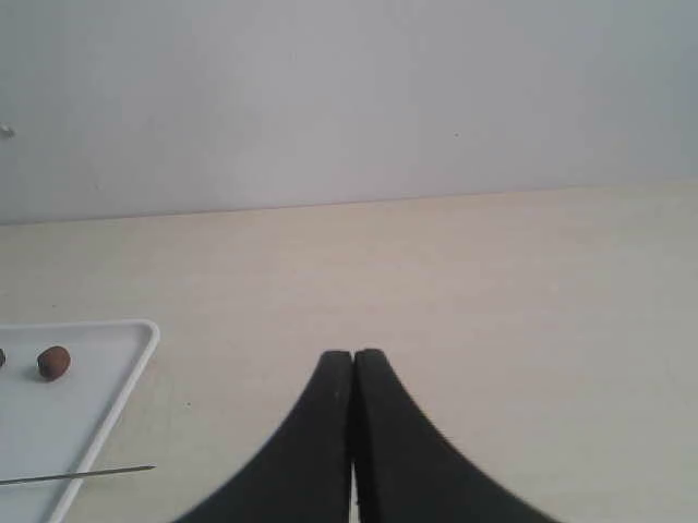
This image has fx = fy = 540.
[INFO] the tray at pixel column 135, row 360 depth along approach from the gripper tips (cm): 28.6
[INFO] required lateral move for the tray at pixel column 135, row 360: left
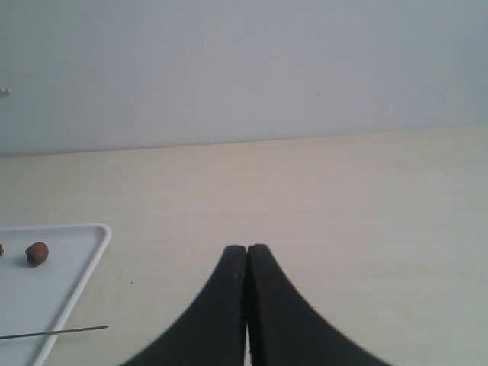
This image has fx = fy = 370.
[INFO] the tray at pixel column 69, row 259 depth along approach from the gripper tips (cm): 27.7
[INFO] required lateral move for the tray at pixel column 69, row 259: left
